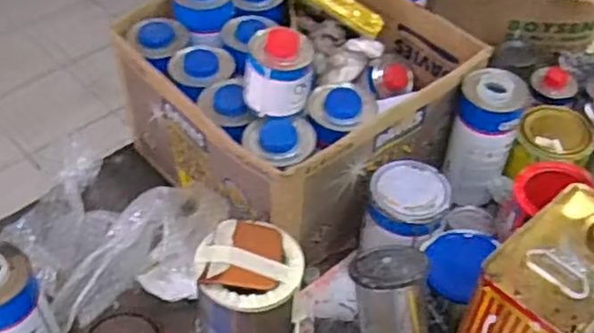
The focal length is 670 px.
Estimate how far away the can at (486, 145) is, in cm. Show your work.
Edge pixels: (508, 70), (453, 202)
True size ≈ 19.8 cm
Apparent size = √((508 - 453)² + (202 - 70)²) = 143 px
Distance = focal length · true size / apparent size = 670 · 19.8 / 143 = 92.8 cm
